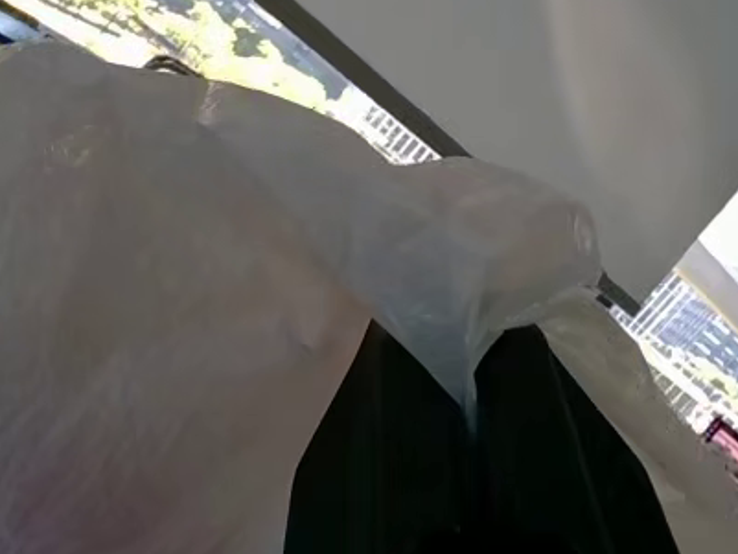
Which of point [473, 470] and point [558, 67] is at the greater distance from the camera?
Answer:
point [558, 67]
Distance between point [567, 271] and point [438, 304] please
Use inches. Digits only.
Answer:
0.8
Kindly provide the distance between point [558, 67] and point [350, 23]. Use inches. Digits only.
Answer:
13.8
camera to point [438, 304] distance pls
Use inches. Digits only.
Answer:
3.0
